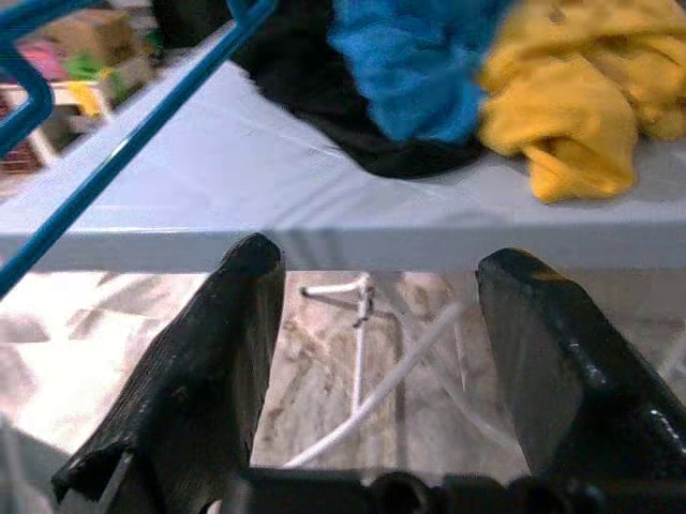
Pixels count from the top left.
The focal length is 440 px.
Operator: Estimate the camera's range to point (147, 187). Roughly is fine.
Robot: Roughly 0.37 m.
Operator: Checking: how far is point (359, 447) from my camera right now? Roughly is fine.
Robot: Depth: 0.94 m.
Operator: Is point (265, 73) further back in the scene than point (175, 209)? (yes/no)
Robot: Yes
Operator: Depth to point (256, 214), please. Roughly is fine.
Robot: 0.32 m, roughly.
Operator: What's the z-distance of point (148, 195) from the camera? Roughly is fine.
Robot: 0.36 m.
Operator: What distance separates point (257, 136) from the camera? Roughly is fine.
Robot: It's 0.43 m away.
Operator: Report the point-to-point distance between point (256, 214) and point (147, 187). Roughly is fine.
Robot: Looks like 0.12 m.
